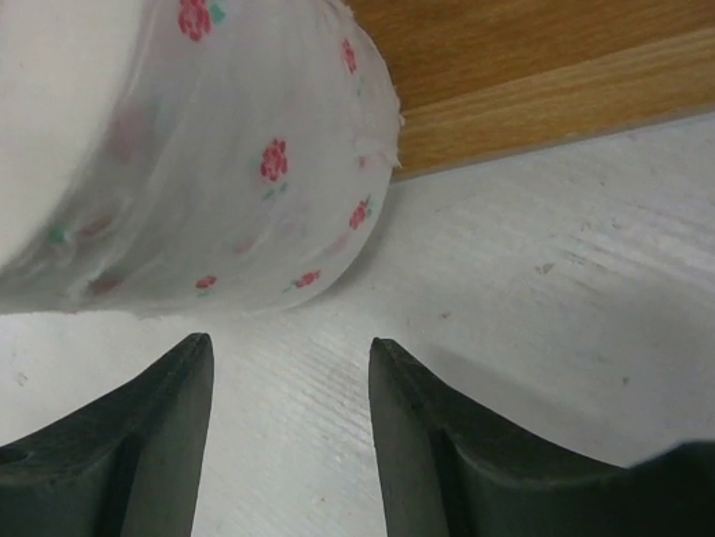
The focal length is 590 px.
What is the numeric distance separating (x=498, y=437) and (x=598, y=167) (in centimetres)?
11.8

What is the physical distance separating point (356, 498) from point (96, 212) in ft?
0.47

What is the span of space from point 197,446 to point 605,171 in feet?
0.45

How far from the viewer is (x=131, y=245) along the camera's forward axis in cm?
10.6

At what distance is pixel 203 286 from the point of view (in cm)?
13.9

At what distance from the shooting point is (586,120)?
0.17 metres

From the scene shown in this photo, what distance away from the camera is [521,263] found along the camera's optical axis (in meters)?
0.19

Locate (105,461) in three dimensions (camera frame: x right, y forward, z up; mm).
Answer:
(-31, 70, -24)

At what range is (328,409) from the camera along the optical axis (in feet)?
0.68

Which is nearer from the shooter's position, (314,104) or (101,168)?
(101,168)

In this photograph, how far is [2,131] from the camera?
0.09 meters

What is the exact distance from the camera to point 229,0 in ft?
0.32

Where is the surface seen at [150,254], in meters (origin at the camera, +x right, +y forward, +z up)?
(-0.040, 0.112, 0.003)

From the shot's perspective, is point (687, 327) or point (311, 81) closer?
point (311, 81)

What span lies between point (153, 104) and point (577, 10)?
132 mm

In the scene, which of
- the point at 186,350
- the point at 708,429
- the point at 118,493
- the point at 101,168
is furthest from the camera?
the point at 708,429

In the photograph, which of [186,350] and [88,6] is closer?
[88,6]

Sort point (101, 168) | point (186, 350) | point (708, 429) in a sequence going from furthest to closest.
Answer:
point (708, 429), point (186, 350), point (101, 168)

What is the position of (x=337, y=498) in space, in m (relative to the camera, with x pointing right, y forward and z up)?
(-0.007, 0.204, -0.080)

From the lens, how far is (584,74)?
6.70 inches

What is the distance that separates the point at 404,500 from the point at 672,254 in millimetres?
114

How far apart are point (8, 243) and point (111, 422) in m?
0.04

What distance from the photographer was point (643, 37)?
16.5 centimetres
